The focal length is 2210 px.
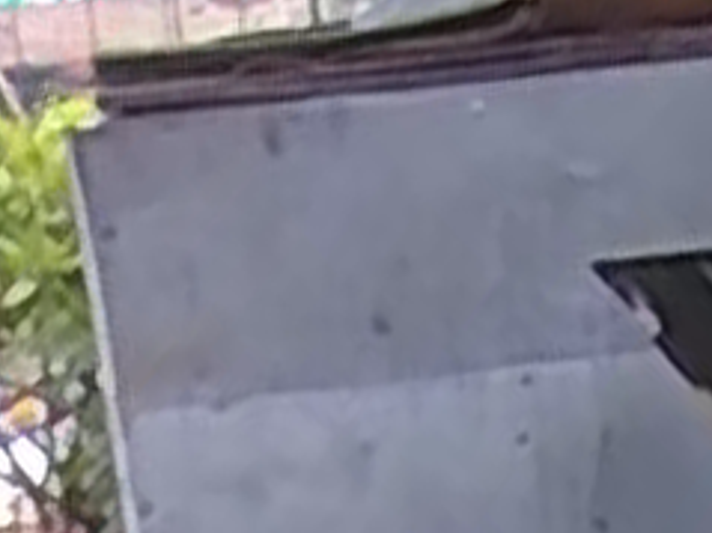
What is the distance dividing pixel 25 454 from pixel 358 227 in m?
0.974

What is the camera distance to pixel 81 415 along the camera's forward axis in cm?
230.0

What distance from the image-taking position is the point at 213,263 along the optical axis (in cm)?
146.5

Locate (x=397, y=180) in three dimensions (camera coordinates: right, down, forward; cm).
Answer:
(2.8, -5.8, 149.1)

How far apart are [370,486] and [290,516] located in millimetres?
58

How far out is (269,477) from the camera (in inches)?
56.23

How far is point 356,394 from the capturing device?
142.8cm

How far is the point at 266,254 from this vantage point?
146.9 cm

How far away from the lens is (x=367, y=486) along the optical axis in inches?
56.86

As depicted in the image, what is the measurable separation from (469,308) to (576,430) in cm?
10.8

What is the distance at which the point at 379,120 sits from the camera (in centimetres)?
149.1

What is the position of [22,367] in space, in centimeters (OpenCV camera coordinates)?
(-32.4, 10.0, 222.0)

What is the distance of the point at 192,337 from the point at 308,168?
0.456ft

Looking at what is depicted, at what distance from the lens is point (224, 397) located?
1429mm

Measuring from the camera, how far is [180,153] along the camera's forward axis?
4.848ft

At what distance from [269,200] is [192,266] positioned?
0.221 ft

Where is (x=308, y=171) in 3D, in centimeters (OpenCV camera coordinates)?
(-3.1, -6.3, 148.6)

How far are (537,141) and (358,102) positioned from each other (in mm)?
122
